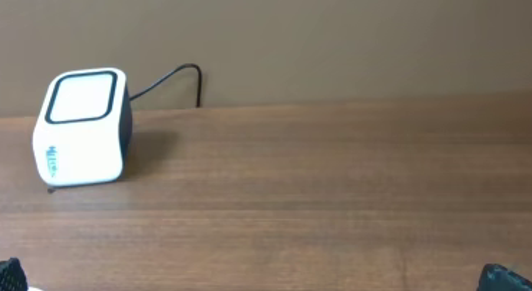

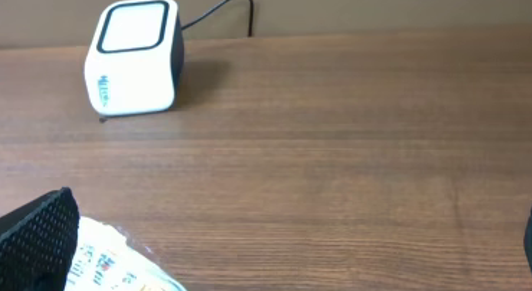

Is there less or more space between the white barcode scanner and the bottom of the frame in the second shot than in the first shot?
more
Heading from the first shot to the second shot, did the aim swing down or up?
down
